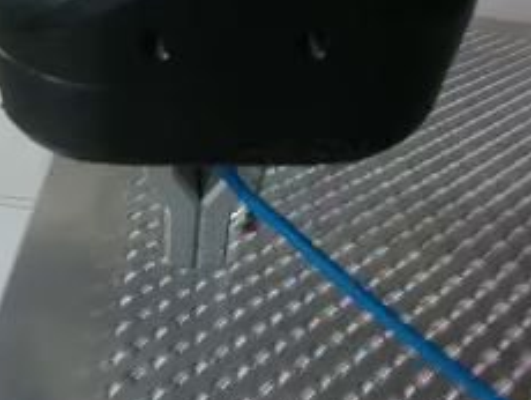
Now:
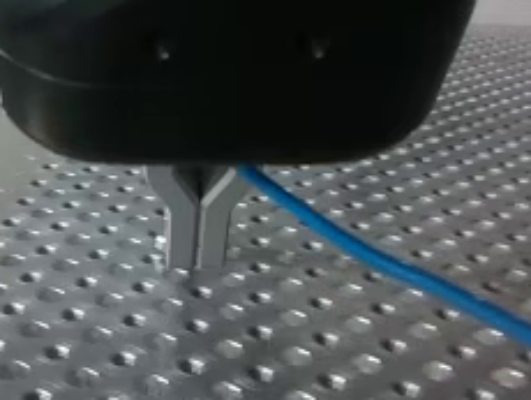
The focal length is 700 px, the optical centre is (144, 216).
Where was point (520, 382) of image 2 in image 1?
[433, 300]
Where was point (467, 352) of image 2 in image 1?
[407, 284]
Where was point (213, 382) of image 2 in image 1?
[281, 300]
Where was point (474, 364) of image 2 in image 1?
[411, 291]
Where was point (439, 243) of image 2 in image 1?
[392, 216]
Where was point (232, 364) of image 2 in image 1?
[289, 290]
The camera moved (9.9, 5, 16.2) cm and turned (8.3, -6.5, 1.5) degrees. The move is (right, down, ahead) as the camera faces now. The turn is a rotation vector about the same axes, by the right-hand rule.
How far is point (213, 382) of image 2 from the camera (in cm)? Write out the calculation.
Same point in image 1: (281, 300)
Lens distortion: small
Corrected for the turn = (281, 300) rotated by (-8.3, 6.5, -1.5) degrees = (375, 405)
Parallax in x = 375 - 213 = 162 px
Pixels from centre = 375 - 144 = 231 px
Depth = (focal length * move right - pixels from centre * move ahead) / parallax = (700 * 9.9 - 231 * 16.2) / 162 = (6930 - 3742.2) / 162 = 3187.8 / 162 = 19.7 cm
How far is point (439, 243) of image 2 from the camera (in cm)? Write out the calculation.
Same point in image 1: (392, 216)
Lens distortion: small
Corrected for the turn = (392, 216) rotated by (-8.3, 6.5, -1.5) degrees = (490, 313)
Parallax in y = 313 - 243 = 70 px
Pixels from centre = 313 - 216 = 97 px
Depth = (focal length * move down - pixels from centre * move ahead) / parallax = (700 * 5 - 97 * 16.2) / 70 = (3500 - 1571.4) / 70 = 1928.6 / 70 = 27.6 cm
